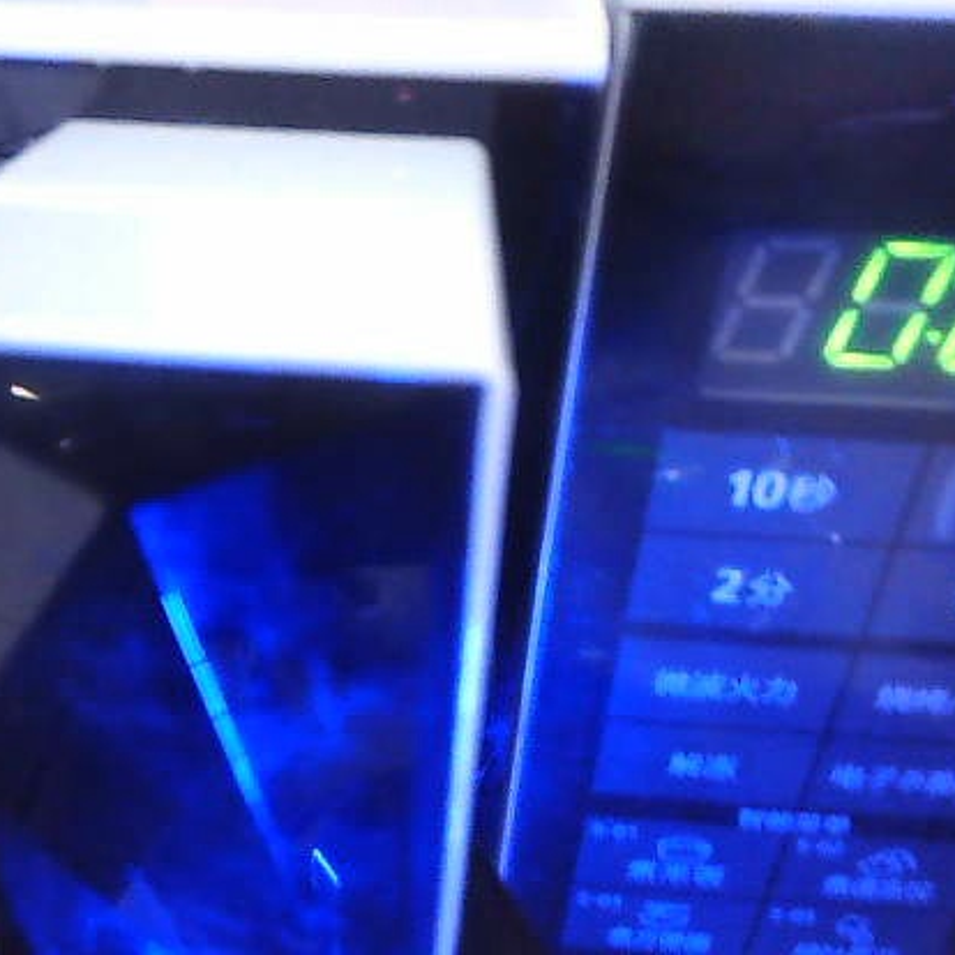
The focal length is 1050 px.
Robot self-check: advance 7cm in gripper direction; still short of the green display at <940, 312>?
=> No
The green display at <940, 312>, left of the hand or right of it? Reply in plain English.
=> Easy: right.
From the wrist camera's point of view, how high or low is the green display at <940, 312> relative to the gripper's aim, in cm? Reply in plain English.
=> You need 3.4cm up.
